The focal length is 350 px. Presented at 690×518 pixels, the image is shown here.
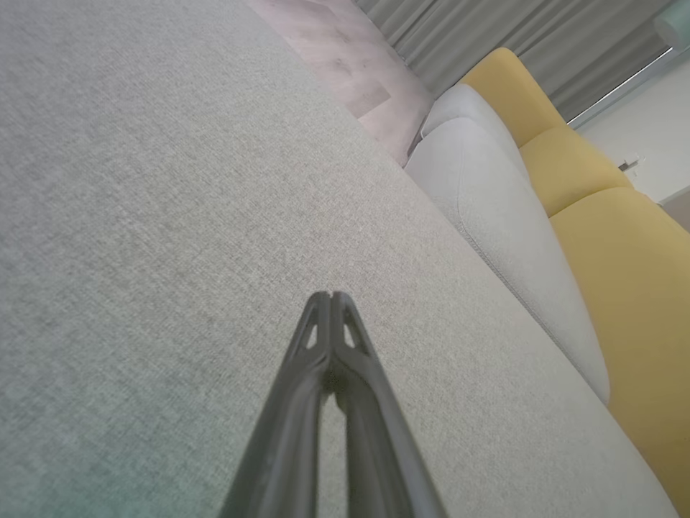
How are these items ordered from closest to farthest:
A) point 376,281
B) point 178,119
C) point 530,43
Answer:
point 178,119 → point 376,281 → point 530,43

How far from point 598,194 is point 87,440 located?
1.773 m

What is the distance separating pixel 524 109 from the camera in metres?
2.453

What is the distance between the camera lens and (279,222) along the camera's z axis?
19.0 cm

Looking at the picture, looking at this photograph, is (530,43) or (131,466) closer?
(131,466)

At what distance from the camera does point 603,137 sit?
247.9 centimetres

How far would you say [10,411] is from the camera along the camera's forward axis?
0.086 m

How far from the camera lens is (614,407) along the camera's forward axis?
2.461 feet

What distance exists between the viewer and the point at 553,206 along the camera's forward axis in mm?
1626

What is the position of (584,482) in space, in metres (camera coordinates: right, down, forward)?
(0.192, 0.179, 0.275)

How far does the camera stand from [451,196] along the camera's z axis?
706 mm

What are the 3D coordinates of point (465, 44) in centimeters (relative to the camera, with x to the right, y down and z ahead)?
(102.9, -183.6, 310.8)

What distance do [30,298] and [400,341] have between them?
0.559ft

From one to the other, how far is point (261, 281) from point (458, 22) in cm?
364.3

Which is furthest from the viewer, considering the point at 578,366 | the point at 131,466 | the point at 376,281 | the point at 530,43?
the point at 530,43

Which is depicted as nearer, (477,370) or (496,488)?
(496,488)

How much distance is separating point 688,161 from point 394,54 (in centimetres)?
222.0

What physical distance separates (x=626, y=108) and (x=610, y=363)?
258.9cm

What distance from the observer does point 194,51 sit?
230mm

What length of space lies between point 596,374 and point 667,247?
0.577m

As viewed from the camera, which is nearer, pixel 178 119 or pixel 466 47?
pixel 178 119

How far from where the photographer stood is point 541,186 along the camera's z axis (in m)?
1.803

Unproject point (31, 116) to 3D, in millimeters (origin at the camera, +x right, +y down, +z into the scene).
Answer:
(-122, -56, 129)
